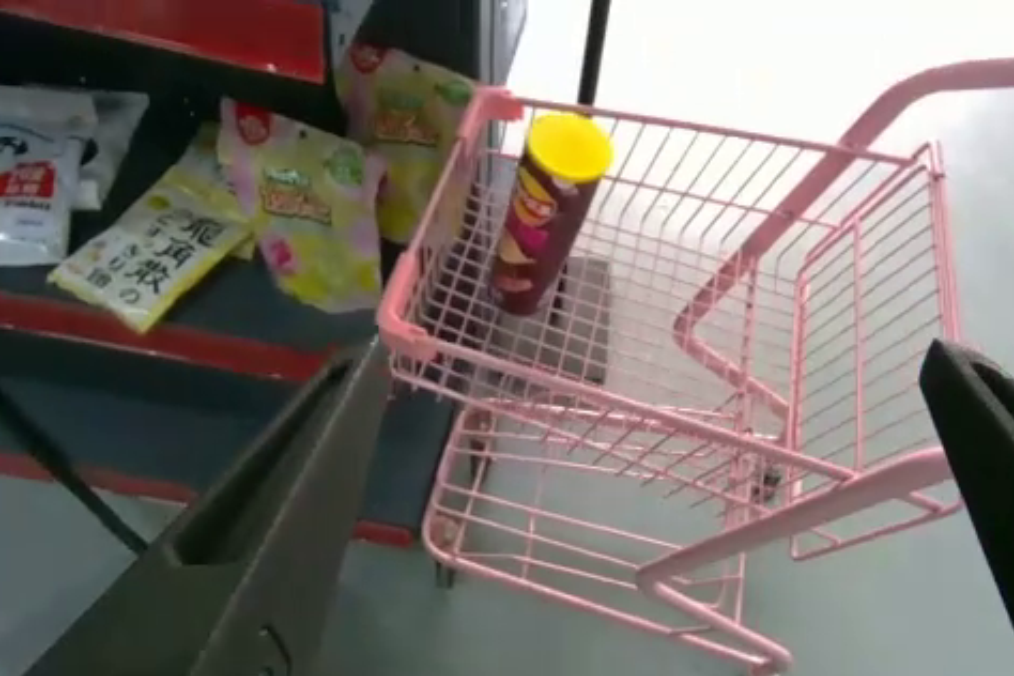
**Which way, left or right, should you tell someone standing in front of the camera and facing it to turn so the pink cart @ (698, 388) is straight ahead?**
Left.

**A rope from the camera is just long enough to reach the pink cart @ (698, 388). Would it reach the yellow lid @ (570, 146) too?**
Yes.

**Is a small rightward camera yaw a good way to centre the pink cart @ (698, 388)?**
Yes.

